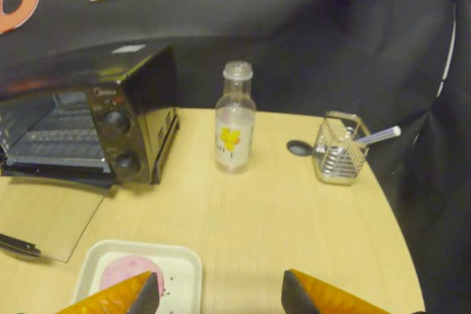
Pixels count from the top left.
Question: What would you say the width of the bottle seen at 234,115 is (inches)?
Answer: 2.5

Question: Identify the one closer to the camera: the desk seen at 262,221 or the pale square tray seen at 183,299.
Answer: pale square tray

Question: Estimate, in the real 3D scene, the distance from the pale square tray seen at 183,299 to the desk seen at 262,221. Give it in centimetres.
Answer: 18.2

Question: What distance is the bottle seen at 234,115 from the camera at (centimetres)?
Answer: 37.3

